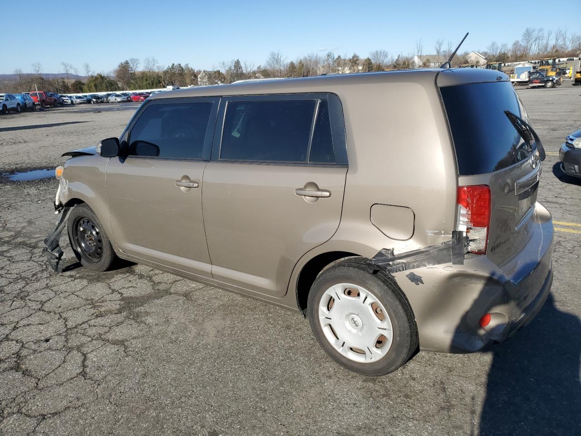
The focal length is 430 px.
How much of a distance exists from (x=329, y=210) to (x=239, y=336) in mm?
1343

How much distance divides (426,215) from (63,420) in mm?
2463

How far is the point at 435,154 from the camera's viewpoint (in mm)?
2340

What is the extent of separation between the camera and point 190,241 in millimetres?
3600

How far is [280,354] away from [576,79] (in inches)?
1987

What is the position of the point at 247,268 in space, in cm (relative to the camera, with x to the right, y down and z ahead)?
(-34, 39, 330)

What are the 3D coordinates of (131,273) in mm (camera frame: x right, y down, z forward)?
(-1754, 608, 4688)

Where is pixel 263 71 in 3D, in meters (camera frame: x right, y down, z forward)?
(-2.65, -14.63, 42.38)

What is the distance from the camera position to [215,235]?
3379 mm

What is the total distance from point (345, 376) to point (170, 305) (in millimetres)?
1851

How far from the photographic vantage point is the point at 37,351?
3.27 m

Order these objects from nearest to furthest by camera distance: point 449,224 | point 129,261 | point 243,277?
point 449,224 < point 243,277 < point 129,261

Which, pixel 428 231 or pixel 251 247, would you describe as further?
pixel 251 247

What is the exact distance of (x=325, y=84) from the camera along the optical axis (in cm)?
282

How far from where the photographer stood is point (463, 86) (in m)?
2.48

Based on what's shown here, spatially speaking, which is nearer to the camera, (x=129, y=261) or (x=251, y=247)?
(x=251, y=247)

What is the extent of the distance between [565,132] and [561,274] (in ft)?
36.6

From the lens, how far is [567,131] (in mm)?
13352

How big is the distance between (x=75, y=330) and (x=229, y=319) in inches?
50.5

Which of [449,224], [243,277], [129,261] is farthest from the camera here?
[129,261]

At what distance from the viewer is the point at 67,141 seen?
16.6 meters

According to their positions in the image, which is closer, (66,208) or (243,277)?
(243,277)

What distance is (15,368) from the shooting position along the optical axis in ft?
10.1
